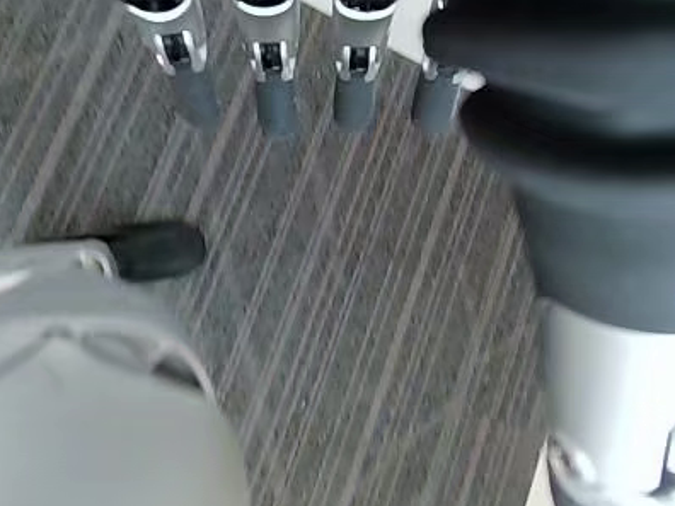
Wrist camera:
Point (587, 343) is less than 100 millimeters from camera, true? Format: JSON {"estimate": true}
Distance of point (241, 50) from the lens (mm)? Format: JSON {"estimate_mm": 649}
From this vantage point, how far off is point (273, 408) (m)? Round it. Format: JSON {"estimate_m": 0.65}
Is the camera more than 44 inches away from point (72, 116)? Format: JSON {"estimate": false}
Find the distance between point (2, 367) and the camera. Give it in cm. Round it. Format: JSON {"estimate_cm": 16}
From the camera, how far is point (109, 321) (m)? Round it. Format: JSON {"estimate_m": 0.23}
